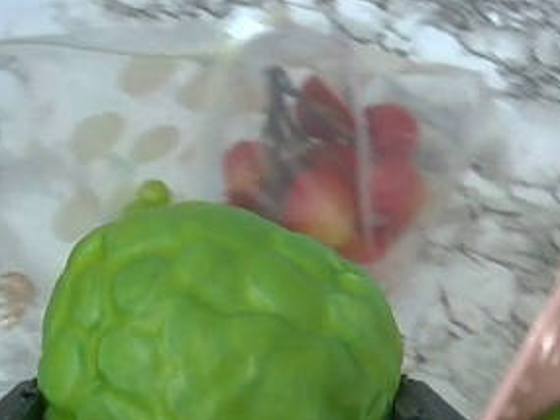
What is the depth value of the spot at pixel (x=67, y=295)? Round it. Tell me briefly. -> The camera is 0.13 meters from the spot at pixel (x=67, y=295).
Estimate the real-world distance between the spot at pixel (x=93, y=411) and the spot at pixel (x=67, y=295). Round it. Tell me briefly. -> Roughly 0.02 meters.
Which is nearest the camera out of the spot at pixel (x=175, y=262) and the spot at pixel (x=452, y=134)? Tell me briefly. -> Looks like the spot at pixel (x=175, y=262).
